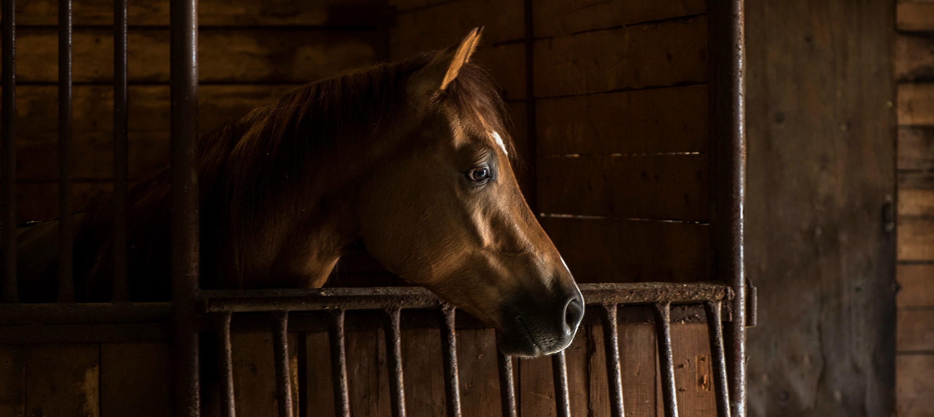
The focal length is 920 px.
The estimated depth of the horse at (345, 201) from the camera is 208 centimeters.
